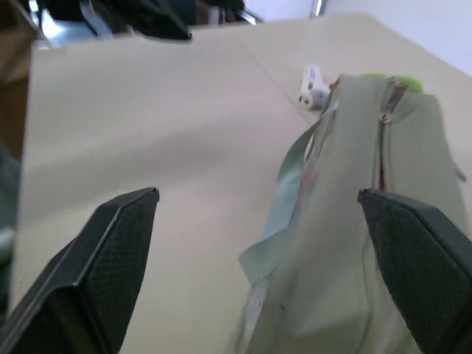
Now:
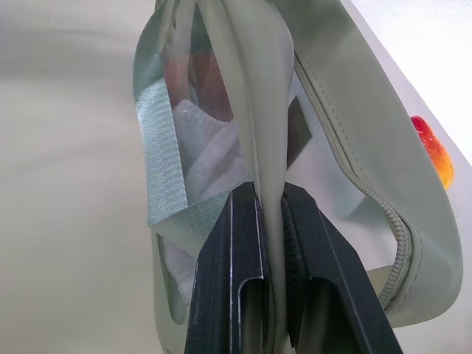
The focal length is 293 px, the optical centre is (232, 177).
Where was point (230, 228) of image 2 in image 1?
on the gripper
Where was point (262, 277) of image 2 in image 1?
on the gripper
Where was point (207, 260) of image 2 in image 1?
on the gripper
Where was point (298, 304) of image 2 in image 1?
on the gripper
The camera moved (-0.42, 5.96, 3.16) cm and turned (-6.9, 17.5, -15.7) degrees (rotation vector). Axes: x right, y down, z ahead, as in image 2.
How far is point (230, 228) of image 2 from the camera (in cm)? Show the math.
Match in image 1: it moves with the camera, so can't triangulate
Estimated depth ≈ 6.6 cm
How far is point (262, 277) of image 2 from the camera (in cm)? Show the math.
Match in image 1: it moves with the camera, so can't triangulate
Estimated depth ≈ 5.7 cm
